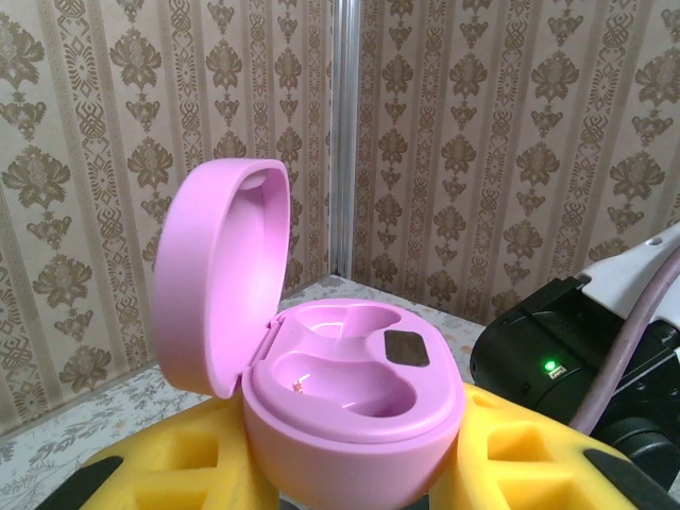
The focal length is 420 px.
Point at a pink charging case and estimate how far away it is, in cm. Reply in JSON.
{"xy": [351, 383], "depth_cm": 7.7}
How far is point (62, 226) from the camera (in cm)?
52.0
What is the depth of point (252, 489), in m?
0.066
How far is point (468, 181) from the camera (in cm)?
77.2
